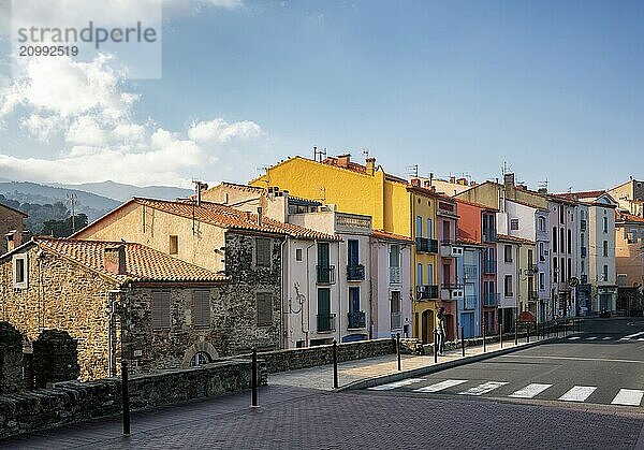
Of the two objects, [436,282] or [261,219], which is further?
[436,282]

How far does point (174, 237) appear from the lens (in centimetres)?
3641

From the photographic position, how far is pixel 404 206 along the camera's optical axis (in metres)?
50.1

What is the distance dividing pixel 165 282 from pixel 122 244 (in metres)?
5.39

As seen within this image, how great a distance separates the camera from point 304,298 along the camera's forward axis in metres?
39.5

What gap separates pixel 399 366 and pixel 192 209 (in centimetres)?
1634

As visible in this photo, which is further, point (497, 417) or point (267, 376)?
point (267, 376)

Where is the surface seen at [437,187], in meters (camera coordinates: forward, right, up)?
(76.44, 11.03, 3.59)

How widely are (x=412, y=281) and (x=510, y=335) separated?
7.68 metres

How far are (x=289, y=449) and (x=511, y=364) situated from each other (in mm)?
20054

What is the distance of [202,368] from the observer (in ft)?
54.1

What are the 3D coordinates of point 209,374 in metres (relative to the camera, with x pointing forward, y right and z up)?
(16.67, -2.34, -3.11)

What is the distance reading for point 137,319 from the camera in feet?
96.0

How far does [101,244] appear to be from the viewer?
3406 cm

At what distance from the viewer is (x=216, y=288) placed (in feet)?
109

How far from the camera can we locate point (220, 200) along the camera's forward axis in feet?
155

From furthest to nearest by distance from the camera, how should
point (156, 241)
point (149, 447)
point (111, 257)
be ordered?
point (156, 241)
point (111, 257)
point (149, 447)

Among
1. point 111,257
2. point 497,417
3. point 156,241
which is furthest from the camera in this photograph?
point 156,241

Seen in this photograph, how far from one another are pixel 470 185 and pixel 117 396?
67.2 metres

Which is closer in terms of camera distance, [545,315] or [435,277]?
[435,277]

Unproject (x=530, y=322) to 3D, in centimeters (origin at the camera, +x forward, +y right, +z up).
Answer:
(5788, 1511, -707)

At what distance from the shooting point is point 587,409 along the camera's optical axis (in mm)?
16781

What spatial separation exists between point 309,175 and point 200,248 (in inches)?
688
